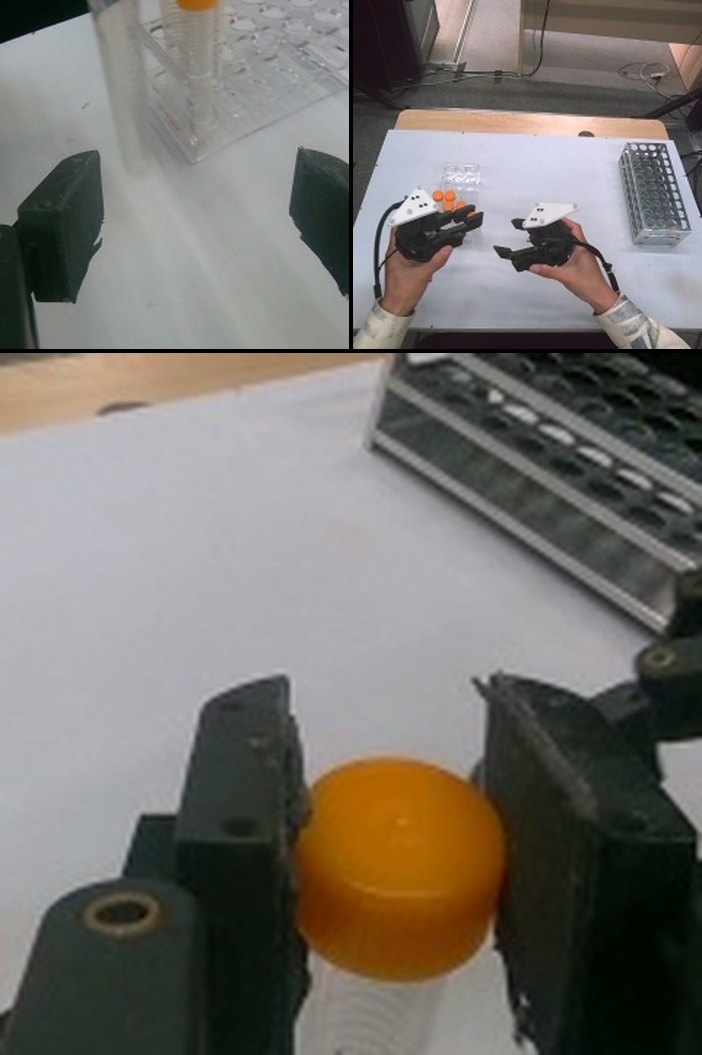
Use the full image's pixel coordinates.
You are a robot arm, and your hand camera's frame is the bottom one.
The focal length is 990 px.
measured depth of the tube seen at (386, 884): 9.5 centimeters
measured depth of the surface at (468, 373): 50.2 centimeters
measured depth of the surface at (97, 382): 57.1 centimeters
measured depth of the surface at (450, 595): 45.1 centimeters
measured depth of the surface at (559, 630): 44.9 centimeters
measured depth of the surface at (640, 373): 50.6 centimeters
